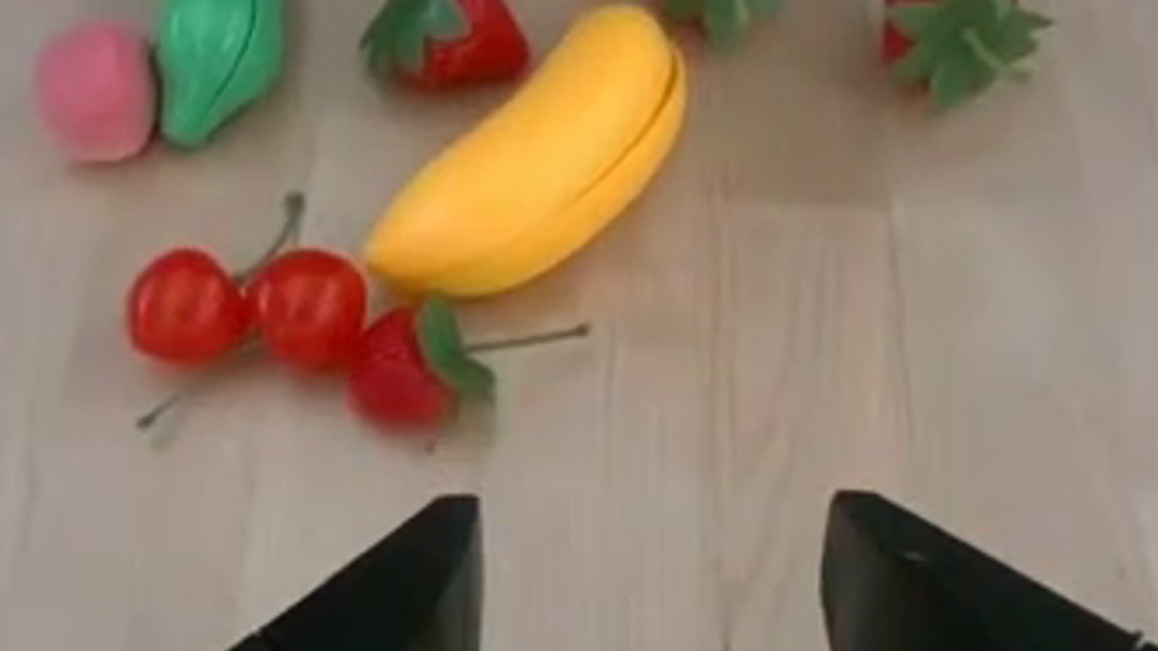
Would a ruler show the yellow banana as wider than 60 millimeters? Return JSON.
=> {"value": false}
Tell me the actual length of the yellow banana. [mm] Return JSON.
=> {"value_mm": 82}
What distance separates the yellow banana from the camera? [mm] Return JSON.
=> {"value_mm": 239}
